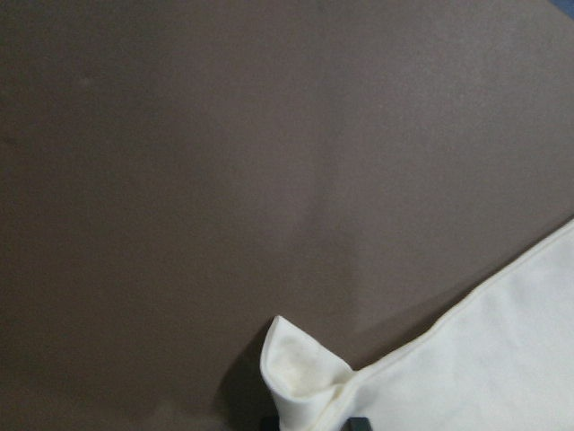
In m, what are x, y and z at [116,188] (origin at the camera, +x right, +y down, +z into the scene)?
(-0.061, -0.011, 0.149)

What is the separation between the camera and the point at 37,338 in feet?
0.470

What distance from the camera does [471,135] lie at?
0.586ft

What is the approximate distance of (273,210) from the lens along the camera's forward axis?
16.1 cm

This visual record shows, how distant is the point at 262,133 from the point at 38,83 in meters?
0.080

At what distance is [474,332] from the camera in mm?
175

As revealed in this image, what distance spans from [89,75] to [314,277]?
4.36 inches

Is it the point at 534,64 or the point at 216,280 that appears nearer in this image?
the point at 216,280

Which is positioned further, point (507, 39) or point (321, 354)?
point (507, 39)

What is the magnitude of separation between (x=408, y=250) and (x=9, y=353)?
5.96 inches

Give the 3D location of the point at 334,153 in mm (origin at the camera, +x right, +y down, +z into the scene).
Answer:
(19, -25, 166)

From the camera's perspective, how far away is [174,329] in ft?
0.500

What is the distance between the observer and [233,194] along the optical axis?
0.158 m

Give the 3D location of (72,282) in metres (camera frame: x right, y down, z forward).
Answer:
(-0.075, 0.023, 0.146)

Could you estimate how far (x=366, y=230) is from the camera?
0.552ft

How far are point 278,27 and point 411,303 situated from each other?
0.122 metres

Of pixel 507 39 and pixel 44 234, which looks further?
pixel 507 39

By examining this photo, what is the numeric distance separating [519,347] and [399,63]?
0.131m

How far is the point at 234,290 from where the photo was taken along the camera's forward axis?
0.157 meters

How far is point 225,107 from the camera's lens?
157mm

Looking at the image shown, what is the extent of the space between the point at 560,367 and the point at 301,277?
124 millimetres
